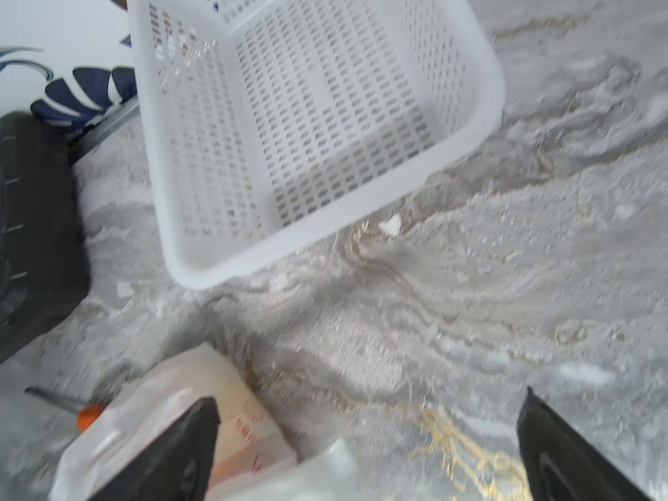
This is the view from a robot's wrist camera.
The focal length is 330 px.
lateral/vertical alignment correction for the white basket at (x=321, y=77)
Left 0.057 m / up 0.064 m
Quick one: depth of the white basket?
0.359 m
